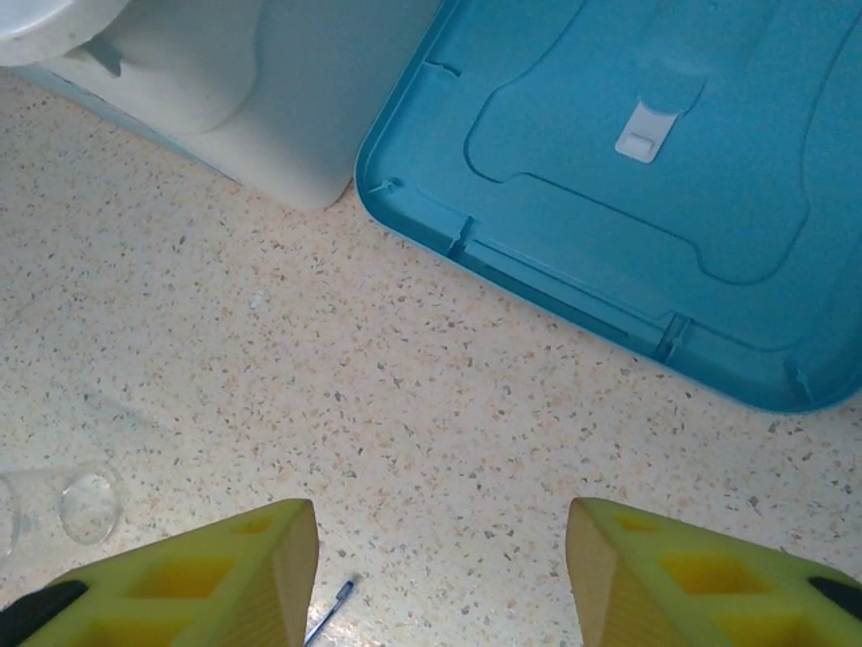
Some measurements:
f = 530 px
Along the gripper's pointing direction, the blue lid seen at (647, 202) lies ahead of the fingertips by 17.5 centimetres.
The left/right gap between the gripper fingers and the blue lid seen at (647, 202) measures 9.7 centimetres to the right.
